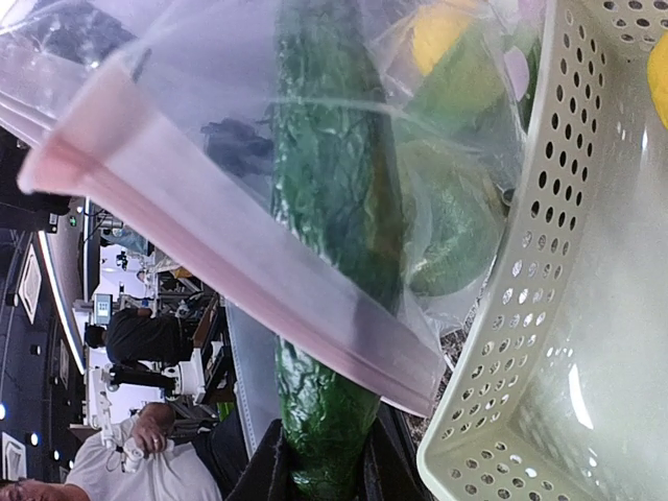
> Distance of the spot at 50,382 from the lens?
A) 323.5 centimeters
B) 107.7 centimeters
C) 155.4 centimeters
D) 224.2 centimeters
A
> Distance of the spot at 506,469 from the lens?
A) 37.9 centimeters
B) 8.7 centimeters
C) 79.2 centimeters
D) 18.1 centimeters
D
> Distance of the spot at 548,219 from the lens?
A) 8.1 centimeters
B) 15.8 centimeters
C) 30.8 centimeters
B
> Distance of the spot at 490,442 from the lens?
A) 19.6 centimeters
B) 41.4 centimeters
A
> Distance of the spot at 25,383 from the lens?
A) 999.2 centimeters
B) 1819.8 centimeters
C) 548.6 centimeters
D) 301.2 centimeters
D
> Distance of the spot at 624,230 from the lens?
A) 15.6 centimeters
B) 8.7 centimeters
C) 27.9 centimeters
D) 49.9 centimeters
A
